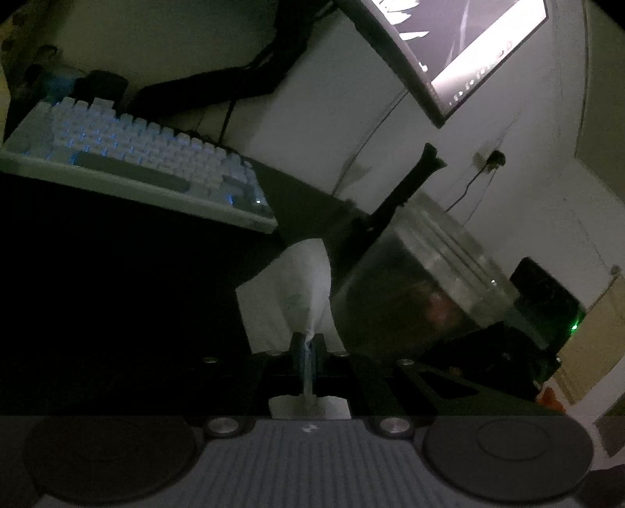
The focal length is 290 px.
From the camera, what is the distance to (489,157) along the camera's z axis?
3.095 ft

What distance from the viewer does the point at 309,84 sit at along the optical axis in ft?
1.60

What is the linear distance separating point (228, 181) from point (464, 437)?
0.33 metres

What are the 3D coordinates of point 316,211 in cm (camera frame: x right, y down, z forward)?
(1.3, -10.9, 55.1)

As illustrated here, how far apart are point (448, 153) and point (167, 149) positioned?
0.88m

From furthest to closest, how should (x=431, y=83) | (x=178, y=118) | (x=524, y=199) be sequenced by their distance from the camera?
(x=524, y=199), (x=178, y=118), (x=431, y=83)

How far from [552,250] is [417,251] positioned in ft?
8.43

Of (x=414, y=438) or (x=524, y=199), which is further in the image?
(x=524, y=199)

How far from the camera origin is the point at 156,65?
328mm

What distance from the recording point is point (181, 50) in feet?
1.08

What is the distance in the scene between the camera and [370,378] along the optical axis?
83 mm

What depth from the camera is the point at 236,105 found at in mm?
457

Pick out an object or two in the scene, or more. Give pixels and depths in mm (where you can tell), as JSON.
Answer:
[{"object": "jar", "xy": [414, 281]}, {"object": "green light", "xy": [575, 327]}, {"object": "crumpled white tissue", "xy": [301, 281], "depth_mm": 150}]

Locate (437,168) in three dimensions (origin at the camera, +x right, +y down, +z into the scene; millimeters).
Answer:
(307, -239, 616)

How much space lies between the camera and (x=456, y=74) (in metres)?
0.30

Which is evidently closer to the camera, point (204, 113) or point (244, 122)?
point (204, 113)

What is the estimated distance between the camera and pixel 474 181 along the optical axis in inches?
40.51

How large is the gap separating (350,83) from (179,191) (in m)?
0.47
